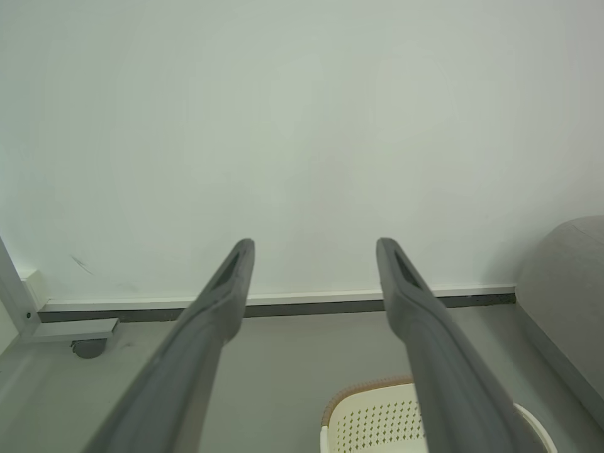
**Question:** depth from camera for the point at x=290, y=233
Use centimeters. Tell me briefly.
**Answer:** Estimated at 69.5 centimeters.

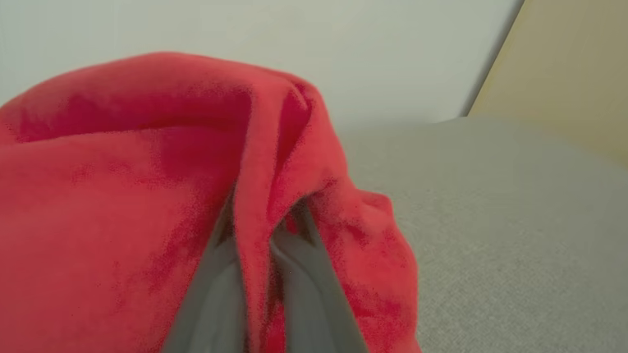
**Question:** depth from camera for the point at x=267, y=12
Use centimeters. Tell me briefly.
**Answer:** Estimated at 46.9 centimeters.

